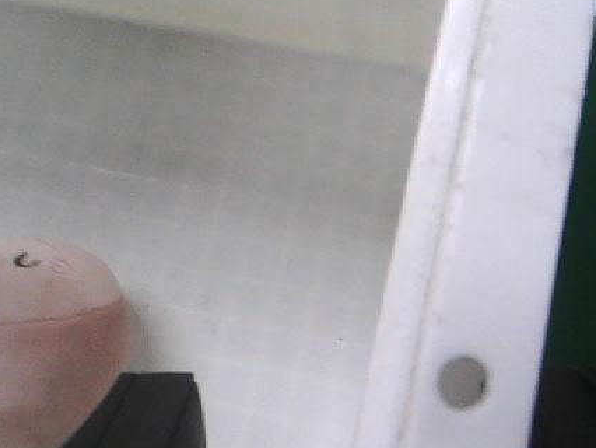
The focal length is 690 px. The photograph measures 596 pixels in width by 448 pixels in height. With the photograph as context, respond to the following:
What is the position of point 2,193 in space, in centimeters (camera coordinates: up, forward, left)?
(1.4, 33.8, 13.8)

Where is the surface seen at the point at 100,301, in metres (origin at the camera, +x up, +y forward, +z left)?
(-0.029, 0.264, 0.073)

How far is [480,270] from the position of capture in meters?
0.084

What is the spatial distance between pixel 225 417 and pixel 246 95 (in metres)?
0.146

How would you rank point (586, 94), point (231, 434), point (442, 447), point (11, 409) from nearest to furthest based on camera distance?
1. point (442, 447)
2. point (11, 409)
3. point (231, 434)
4. point (586, 94)

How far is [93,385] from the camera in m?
0.248

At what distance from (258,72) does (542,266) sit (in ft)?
0.860

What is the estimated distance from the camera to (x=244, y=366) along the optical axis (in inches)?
12.07

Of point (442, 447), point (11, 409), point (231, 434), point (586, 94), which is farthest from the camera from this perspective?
point (586, 94)

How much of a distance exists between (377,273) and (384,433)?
21.9 cm

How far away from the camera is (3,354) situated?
0.757 ft

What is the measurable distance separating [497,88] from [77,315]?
7.58 inches

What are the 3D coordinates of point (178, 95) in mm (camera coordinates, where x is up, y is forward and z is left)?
(60, 334, 56)

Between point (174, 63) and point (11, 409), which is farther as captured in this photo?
point (174, 63)

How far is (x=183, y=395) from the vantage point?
103 millimetres

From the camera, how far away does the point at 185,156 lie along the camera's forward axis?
1.075 feet

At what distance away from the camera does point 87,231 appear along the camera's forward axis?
328 mm

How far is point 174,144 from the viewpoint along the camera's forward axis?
0.330 metres

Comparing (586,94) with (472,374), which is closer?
(472,374)

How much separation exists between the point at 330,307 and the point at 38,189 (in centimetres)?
14.9

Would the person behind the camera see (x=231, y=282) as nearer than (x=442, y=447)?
No

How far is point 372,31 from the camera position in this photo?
285mm

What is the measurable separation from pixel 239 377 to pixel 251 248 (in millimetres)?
57
